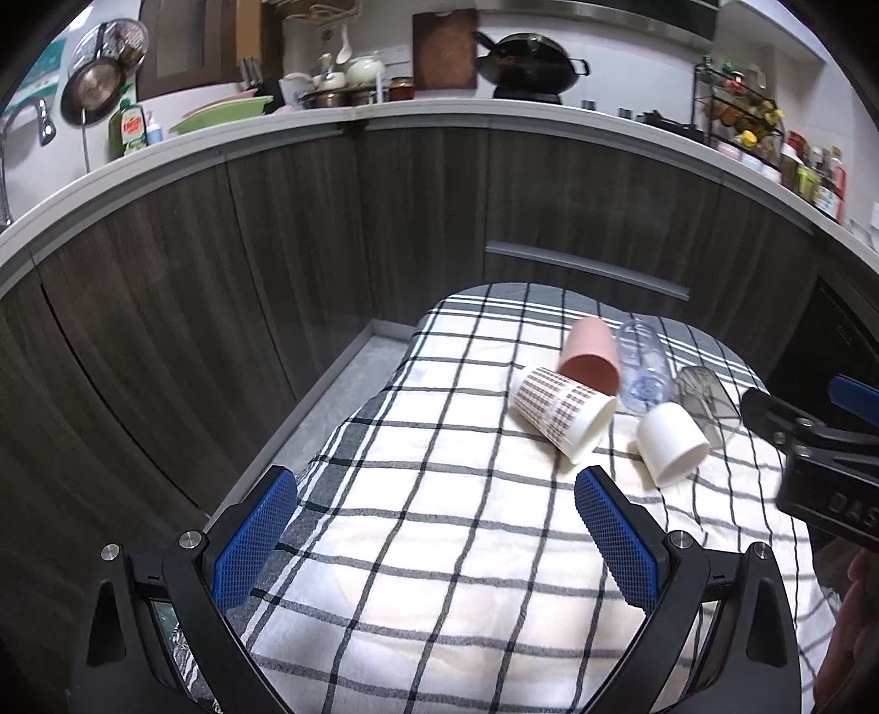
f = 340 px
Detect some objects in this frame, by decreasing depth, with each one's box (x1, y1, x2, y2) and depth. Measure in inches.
- clear glass cup: [615, 319, 673, 414]; 13.8 in
- pink cup: [557, 316, 620, 396]; 12.8 in
- clear glass cup: [670, 366, 741, 449]; 12.3 in
- checkered paper cup: [509, 367, 616, 465]; 10.8 in
- white cup: [636, 402, 710, 487]; 9.8 in

